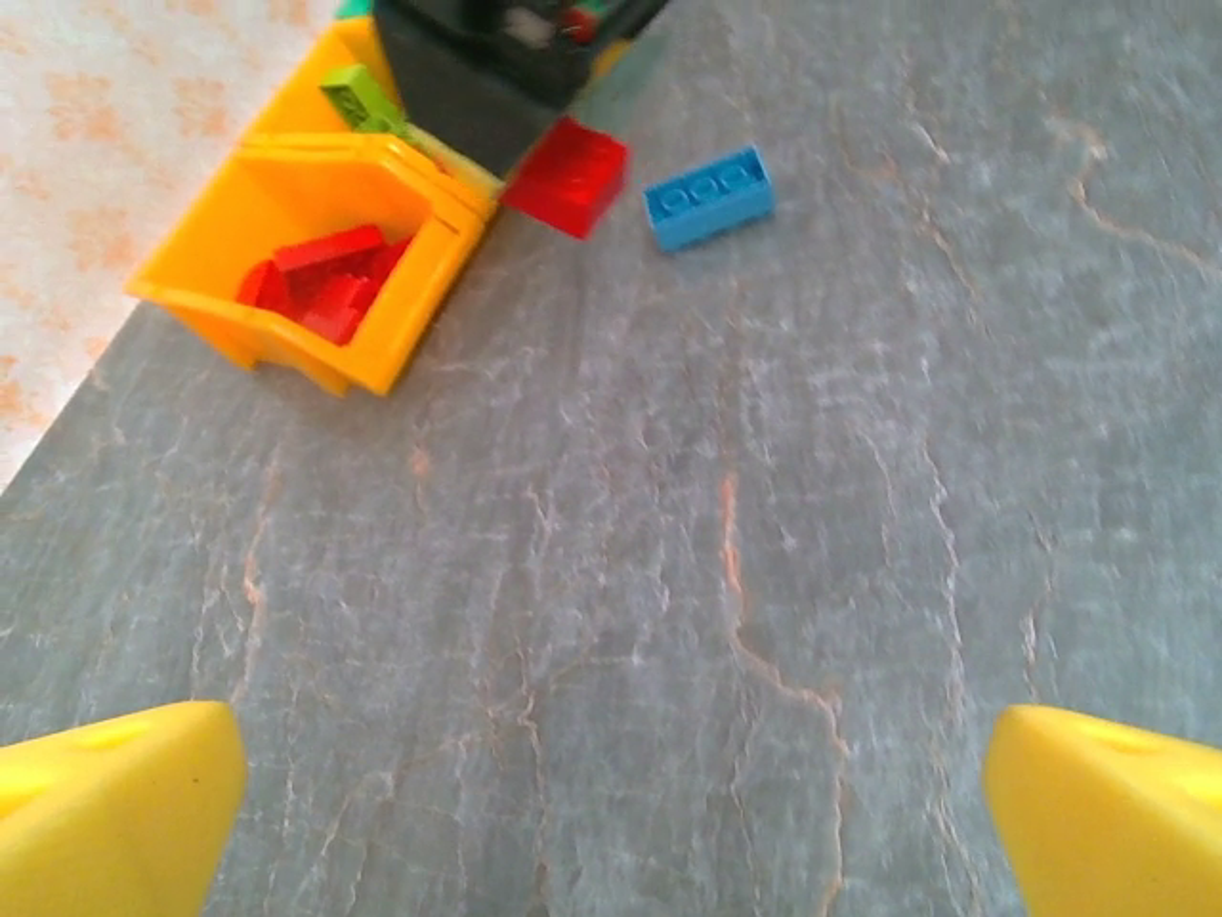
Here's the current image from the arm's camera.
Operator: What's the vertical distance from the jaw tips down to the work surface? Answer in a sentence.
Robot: The drop is 20.1 centimetres.
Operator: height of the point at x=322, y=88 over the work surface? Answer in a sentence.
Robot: It's 6.3 centimetres up.
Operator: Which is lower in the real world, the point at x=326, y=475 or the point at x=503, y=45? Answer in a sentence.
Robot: The point at x=326, y=475 is lower.
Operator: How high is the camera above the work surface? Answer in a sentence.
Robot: The camera is at 29.4 centimetres.
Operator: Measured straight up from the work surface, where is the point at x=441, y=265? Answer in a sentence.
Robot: Its height is 3.3 centimetres.
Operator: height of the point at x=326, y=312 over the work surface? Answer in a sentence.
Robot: It's 3.4 centimetres up.
